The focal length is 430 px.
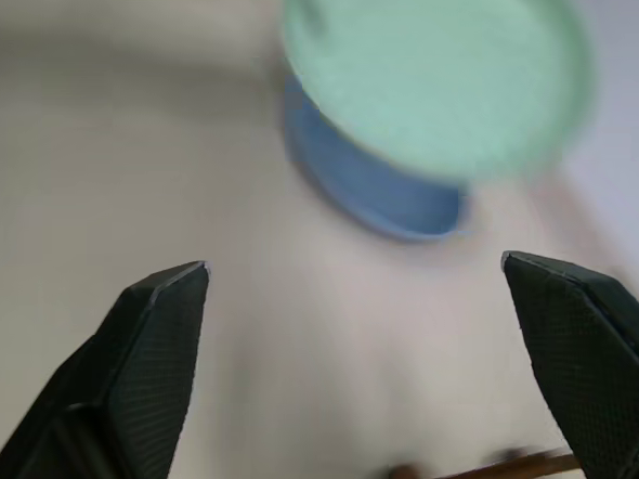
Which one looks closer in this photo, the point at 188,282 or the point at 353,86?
the point at 188,282

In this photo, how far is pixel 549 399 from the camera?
0.270 ft

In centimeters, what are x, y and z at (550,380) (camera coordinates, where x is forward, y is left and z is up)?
(8.2, -4.5, -2.7)

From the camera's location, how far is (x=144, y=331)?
0.066 metres

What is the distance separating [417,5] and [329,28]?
6.1 cm

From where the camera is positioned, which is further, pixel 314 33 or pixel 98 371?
pixel 314 33

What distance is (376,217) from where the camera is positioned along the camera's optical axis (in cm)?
32.6

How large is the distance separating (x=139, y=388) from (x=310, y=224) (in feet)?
0.767

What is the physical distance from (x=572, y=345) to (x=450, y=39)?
24.9 cm

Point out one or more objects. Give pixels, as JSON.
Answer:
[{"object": "blue plate", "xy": [363, 190]}, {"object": "green plate", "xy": [434, 80]}]

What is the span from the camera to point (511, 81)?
0.274m

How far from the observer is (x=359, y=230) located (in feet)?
1.046

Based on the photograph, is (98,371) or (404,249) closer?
(98,371)

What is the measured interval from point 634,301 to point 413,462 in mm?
200

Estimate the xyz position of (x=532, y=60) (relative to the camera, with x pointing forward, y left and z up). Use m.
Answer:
(0.279, -0.138, 0.116)

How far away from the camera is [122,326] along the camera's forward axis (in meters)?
0.066

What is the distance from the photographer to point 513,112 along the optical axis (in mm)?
268

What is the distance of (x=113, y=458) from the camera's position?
60mm
